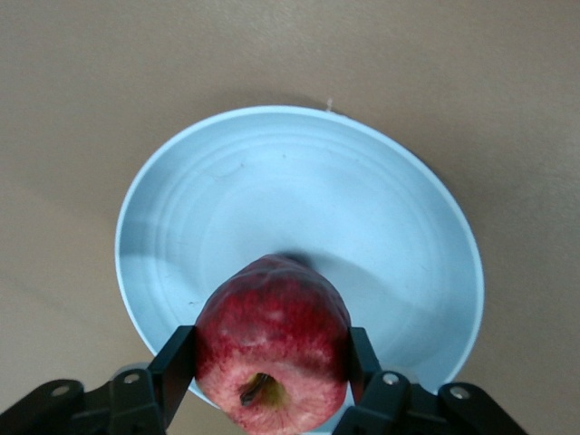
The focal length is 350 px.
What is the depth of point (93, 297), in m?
0.252
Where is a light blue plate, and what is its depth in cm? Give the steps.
Pixel: (255, 181)
Edges: (119, 215), (480, 264)
Size in the image = sqrt((480 - 119)**2 + (264 - 215)**2) = 364 px
Real size ~ 18.4 cm
Depth = focal length * real size / size in the image = 350 * 18.4 / 364 = 17.7 cm
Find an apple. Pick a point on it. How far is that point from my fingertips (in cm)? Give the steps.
Where the fingertips would meet: at (270, 354), depth ~ 16.4 cm
Apple: at (273, 325), depth ~ 13.1 cm
Forward = object depth - fingertip depth = 13.1 - 16.4 = -3.3 cm
Right of the fingertips ~ 0.3 cm
Down from the fingertips ~ -2.3 cm
Total distance = sqrt(forward**2 + right**2 + down**2) = sqrt((-3.3)**2 + 0.3**2 + (-2.3)**2) = 4.0 cm
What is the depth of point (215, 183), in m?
0.191
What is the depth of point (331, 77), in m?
0.169
